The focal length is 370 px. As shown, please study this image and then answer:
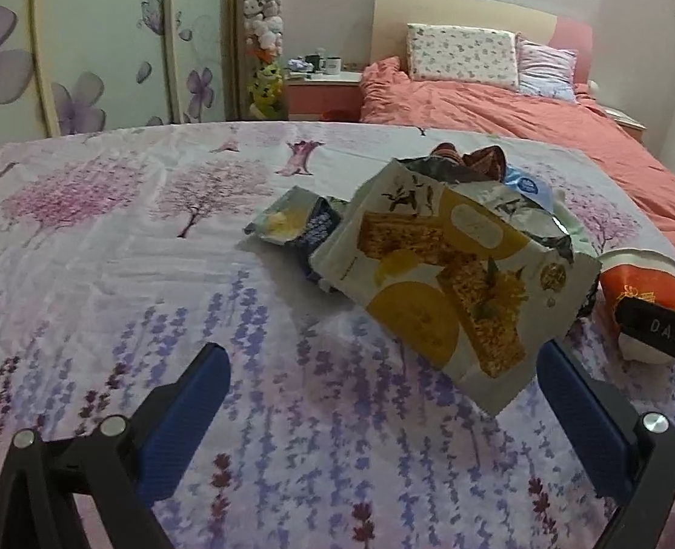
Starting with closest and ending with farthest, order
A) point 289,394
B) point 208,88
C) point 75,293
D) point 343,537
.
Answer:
point 343,537, point 289,394, point 75,293, point 208,88

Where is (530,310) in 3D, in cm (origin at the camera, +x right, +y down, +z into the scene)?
(9.1, 1.8, 16.0)

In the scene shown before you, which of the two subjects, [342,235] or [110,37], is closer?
[342,235]

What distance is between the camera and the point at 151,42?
1.169 m

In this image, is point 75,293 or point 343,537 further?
point 75,293

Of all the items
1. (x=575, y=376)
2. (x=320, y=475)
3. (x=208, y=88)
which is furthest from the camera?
(x=208, y=88)

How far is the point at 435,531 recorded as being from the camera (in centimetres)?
13.3

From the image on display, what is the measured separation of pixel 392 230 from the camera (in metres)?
0.198

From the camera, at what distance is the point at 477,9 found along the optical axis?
1689 mm

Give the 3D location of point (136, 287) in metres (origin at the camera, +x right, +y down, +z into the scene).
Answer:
(-0.150, 0.012, 0.247)

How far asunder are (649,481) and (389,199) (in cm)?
17.6

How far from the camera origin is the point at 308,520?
0.139 metres

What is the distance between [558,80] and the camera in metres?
1.757

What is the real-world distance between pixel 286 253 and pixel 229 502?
0.597ft

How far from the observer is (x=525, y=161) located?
42.6 centimetres

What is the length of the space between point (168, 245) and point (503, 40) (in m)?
2.228

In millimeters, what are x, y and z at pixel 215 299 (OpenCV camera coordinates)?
(-82, 18, 241)

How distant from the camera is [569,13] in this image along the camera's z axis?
1639 millimetres

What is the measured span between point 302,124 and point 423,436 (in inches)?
17.63

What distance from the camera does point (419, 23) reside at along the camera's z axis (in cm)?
177.8

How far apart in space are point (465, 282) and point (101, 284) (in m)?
0.257

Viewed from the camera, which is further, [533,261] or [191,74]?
[191,74]

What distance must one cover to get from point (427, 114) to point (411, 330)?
1.343 meters
